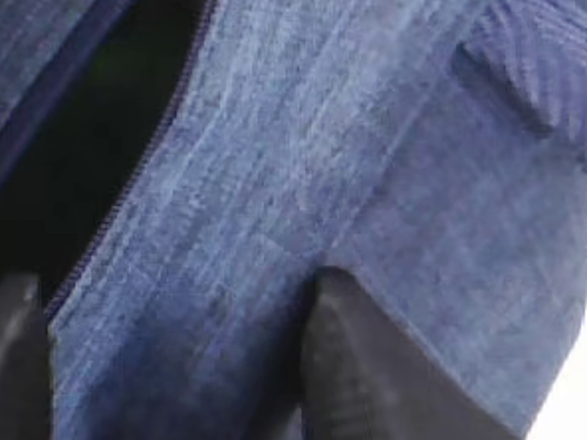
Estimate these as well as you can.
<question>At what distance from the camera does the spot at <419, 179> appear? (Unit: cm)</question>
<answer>12.6</answer>
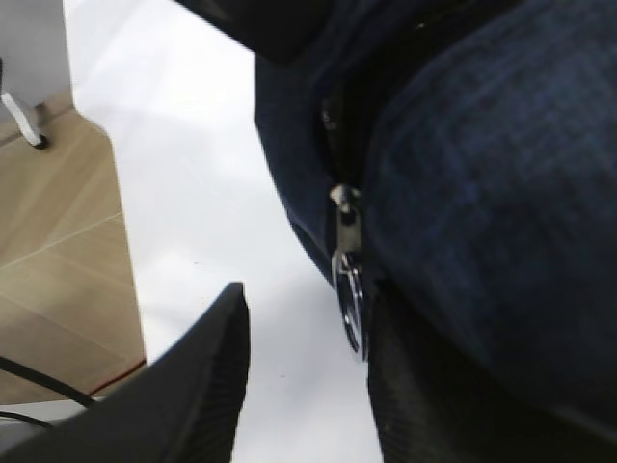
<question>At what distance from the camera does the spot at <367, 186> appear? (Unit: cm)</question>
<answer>9.9</answer>
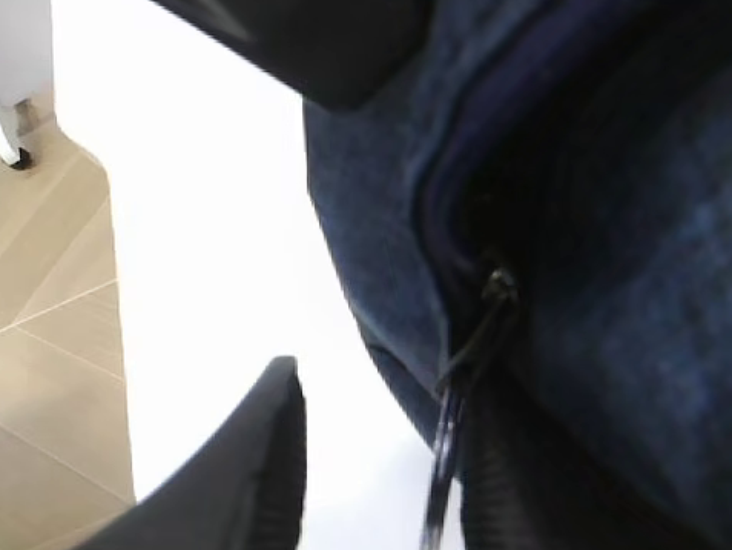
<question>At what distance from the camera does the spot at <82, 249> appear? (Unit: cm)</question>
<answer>165.6</answer>
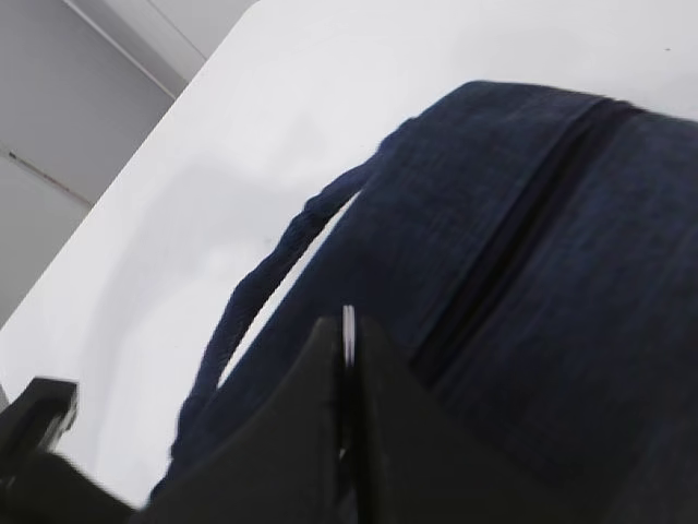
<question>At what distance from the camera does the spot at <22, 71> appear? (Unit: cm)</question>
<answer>114.7</answer>
